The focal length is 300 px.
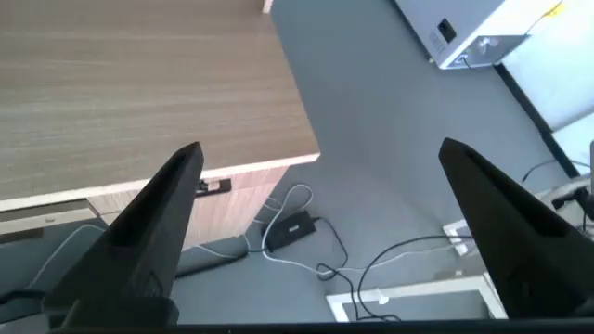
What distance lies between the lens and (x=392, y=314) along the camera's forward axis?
1.228m

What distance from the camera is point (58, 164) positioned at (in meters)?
0.369

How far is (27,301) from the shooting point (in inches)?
29.85

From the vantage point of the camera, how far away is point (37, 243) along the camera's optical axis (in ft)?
2.668

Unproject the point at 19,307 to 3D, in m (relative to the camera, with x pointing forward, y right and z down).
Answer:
(0.750, -0.687, 0.356)

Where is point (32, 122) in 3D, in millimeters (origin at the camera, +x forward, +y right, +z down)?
(379, -332, -55)

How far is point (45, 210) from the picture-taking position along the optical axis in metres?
0.378

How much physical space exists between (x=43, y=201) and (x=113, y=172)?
0.081 m

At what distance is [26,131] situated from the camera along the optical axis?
372 mm

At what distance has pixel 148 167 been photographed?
0.405 metres

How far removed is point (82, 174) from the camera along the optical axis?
373 mm

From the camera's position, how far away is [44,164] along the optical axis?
0.363 m

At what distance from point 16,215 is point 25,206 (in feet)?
0.091

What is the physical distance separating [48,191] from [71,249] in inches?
24.23

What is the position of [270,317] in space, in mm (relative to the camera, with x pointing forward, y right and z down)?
(1026, -83, 520)
